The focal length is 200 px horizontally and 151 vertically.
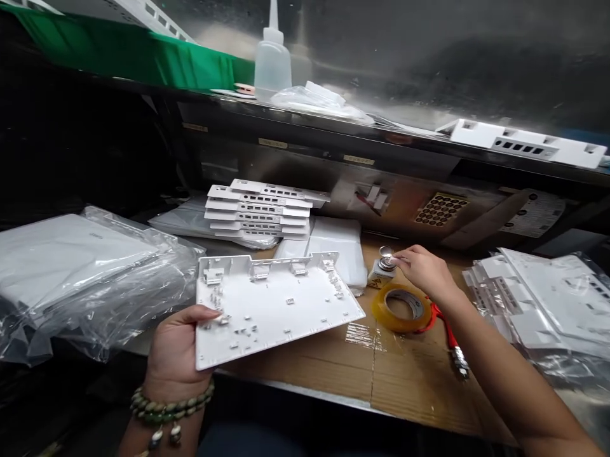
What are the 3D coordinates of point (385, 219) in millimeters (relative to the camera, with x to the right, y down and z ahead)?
(255, -36, 596)

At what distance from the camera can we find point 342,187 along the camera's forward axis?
627mm

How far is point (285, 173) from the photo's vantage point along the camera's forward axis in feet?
2.231

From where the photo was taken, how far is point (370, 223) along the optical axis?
2.046ft

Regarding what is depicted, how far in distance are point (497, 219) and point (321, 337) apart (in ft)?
1.985

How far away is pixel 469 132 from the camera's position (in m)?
0.274

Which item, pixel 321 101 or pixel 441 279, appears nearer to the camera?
pixel 441 279

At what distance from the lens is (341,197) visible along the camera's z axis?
23.98 inches

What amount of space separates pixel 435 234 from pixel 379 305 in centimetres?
38.1

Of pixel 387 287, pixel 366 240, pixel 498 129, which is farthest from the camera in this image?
pixel 366 240

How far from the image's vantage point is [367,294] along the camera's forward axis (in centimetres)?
44.3

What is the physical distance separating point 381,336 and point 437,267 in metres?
0.217

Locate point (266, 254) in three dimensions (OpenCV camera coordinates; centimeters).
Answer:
(-9.7, 9.0, 54.0)

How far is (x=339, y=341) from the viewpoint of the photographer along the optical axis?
362 mm

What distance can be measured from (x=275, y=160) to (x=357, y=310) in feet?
2.096

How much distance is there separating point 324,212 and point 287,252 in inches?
9.06

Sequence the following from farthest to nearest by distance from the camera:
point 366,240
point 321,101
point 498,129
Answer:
point 366,240, point 321,101, point 498,129

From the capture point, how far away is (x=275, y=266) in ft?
1.144

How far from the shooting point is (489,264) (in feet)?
1.295

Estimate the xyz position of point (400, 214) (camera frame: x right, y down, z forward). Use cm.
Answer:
(29.0, -5.7, 56.9)

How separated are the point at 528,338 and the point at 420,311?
16.7cm

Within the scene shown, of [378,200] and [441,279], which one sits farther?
[378,200]

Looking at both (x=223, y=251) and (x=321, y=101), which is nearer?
(x=321, y=101)
